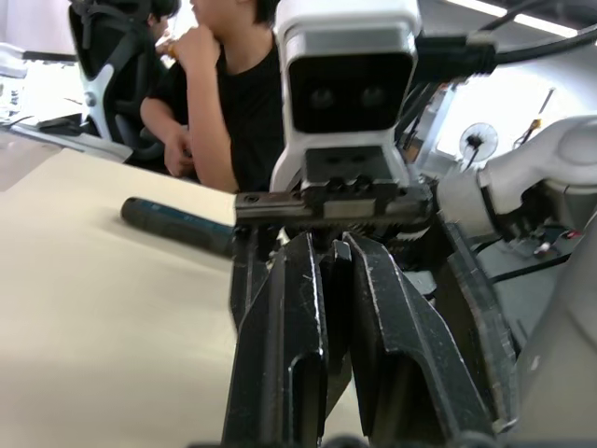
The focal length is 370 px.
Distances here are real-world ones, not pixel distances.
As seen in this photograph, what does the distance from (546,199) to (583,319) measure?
85 mm

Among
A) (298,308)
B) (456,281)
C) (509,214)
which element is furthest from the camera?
(509,214)

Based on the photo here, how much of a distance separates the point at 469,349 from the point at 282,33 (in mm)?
108

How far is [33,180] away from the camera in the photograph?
46.3 centimetres

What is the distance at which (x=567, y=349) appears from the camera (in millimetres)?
218

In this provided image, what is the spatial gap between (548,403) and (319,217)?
0.644 ft

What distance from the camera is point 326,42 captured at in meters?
0.11

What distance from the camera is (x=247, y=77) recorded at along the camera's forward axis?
0.87 m

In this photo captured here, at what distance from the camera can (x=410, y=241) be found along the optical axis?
0.492 feet

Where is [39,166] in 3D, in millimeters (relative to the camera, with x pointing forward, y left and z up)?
(500, 353, 75)

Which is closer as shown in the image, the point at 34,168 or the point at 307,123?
the point at 307,123

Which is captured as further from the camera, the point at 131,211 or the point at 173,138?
the point at 173,138

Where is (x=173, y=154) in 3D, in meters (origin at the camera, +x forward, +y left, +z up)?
(0.908, 0.307, 0.166)

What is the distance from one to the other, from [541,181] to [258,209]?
220 millimetres

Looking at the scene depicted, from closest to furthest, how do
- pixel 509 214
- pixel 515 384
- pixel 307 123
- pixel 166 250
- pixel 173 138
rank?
pixel 515 384, pixel 307 123, pixel 509 214, pixel 166 250, pixel 173 138

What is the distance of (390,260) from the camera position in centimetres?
7.7

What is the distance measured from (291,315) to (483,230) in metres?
0.27

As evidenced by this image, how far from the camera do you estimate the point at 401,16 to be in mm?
114

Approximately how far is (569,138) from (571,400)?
0.536 ft

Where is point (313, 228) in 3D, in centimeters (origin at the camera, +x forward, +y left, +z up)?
(14.2, -0.6, -0.2)

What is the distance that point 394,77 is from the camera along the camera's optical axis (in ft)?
0.41

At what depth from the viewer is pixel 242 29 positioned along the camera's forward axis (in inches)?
32.91

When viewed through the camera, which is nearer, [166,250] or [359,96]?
[359,96]
